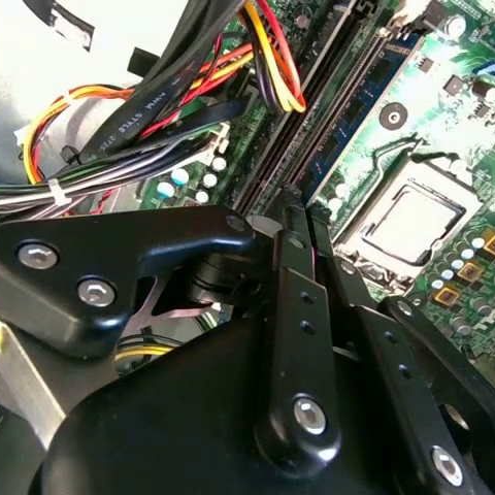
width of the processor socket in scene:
2 inches
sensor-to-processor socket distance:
8 inches
